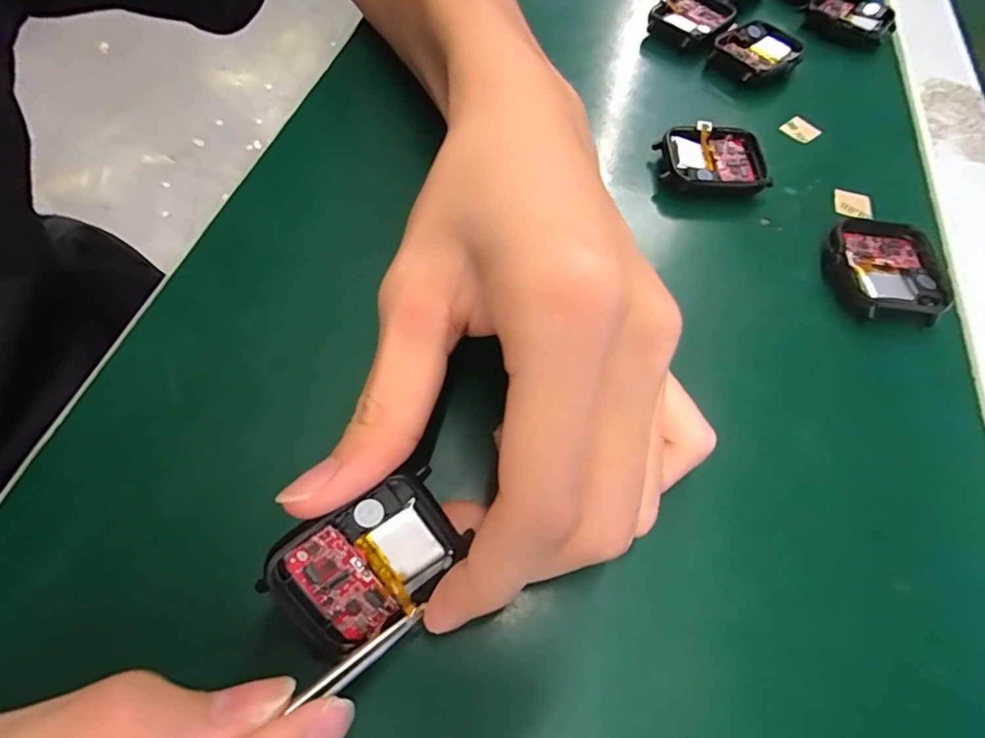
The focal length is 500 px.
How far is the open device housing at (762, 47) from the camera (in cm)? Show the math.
Opposite edges: (710, 55), (802, 55)
Actual size: about 4.9 cm
Size in the image = 802 - 710 = 92 px
Distance from the camera = focal length * actual size / size in the image = 500 * 4.9 / 92 = 26.6 cm
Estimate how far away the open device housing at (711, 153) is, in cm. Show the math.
Opposite edges: (651, 148), (762, 152)
Actual size: about 5.0 cm
Size in the image = sqrt((762 - 651)^2 + (152 - 148)^2) = 111 px
Distance from the camera = focal length * actual size / size in the image = 500 * 5.0 / 111 = 22.5 cm
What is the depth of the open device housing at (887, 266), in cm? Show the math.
Opposite edges: (821, 271), (944, 271)
Actual size: about 4.9 cm
Size in the image = 944 - 821 = 123 px
Distance from the camera = focal length * actual size / size in the image = 500 * 4.9 / 123 = 19.9 cm
